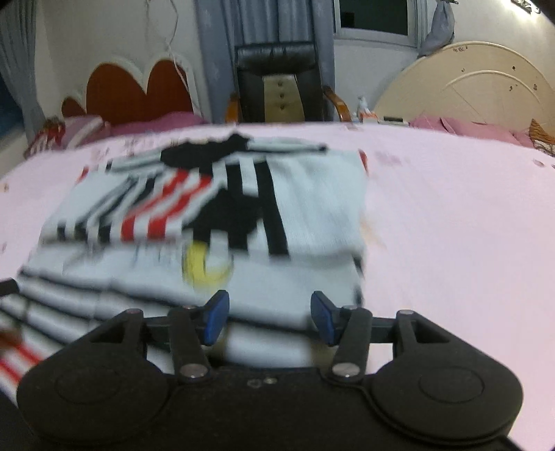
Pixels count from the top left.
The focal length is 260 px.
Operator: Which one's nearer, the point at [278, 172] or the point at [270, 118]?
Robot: The point at [278, 172].
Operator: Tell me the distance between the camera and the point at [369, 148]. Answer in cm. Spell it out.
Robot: Thirty-six centimetres.
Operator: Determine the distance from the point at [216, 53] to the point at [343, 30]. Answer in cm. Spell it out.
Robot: Seventy-nine centimetres.
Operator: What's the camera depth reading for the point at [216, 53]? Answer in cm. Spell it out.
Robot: One hundred twenty-four centimetres.
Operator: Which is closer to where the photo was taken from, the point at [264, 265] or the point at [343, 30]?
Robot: The point at [264, 265].
